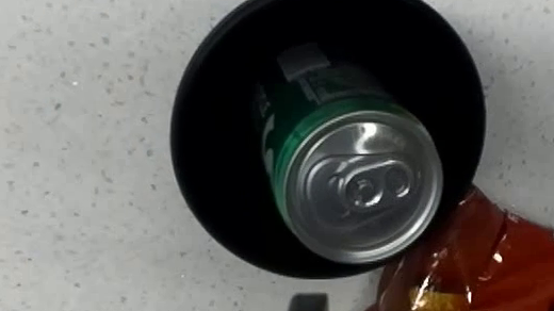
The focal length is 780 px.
width across the can at column 349, row 152 (inches) = 2.0
the can at column 349, row 152 camera range (inches) = 9.8
camera-to-red snack bag at column 510, row 301 distance (inches) = 15.0
measured distance the can at column 349, row 152 to the red snack bag at column 510, row 301 (inches) = 6.3
